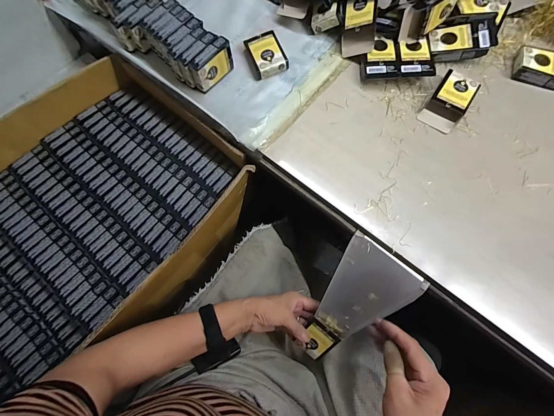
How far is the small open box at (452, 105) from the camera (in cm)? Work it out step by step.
Edges: (466, 77), (431, 127)
True size ≈ 9.7 cm
Size in the image = √((466 − 431)² + (127 − 77)²) = 61 px
Focal length ≈ 290 px
Distance = focal length × true size ÷ size in the image = 290 × 9.7 ÷ 61 = 46.1 cm
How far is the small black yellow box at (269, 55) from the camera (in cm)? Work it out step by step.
Edges: (258, 35), (274, 75)
True size ≈ 7.4 cm
Size in the image = √((274 − 258)² + (75 − 35)²) = 43 px
Distance = focal length × true size ÷ size in the image = 290 × 7.4 ÷ 43 = 49.9 cm
